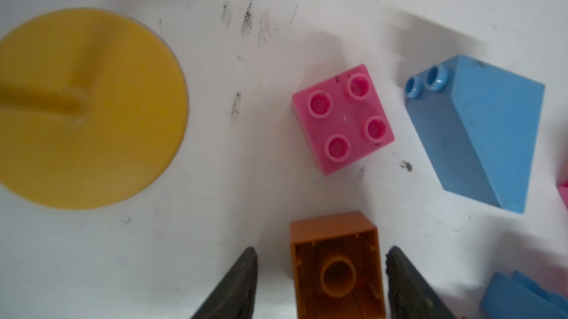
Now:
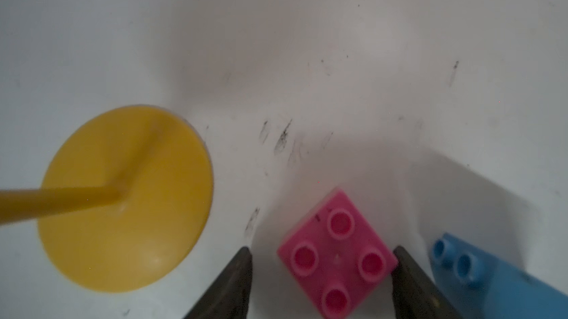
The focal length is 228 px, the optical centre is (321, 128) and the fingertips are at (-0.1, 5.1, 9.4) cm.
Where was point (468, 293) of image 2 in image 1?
[438, 97]
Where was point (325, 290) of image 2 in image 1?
[334, 135]
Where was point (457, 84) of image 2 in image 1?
out of view
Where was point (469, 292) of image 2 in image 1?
[439, 96]
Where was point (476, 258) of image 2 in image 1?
[442, 65]
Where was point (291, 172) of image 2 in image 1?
[264, 51]
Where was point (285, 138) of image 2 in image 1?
[250, 19]
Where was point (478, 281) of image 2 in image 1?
[444, 82]
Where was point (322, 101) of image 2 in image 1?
out of view
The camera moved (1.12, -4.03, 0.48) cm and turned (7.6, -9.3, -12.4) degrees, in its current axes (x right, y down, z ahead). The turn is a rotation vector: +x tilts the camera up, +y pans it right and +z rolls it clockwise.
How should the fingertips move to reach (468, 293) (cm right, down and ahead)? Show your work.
In image 1: (438, 97)
Lens distortion: small, but non-square pixels can throw off triangulation
Estimated depth ≈ 7.8 cm
Right of the camera ≈ 5.0 cm
Down from the camera ≈ 5.3 cm
Offset = (right, down, depth) − fingertips = (5.0, 5.3, 7.8) − (-0.1, 5.1, 9.4) = (5.1, 0.2, -1.6) cm
If I closed now, would that point be between the fingertips? no
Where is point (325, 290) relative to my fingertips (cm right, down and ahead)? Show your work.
In image 1: (334, 135)
Lens distortion: small, but non-square pixels can throw off triangulation
Estimated depth ≈ 7.8 cm
Right of the camera ≈ 0.2 cm
Down from the camera ≈ 5.2 cm
Offset = (right, down, depth) − fingertips = (0.2, 5.2, 7.8) − (-0.1, 5.1, 9.4) = (0.3, 0.1, -1.6) cm
If I closed now, would that point be between the fingertips? yes
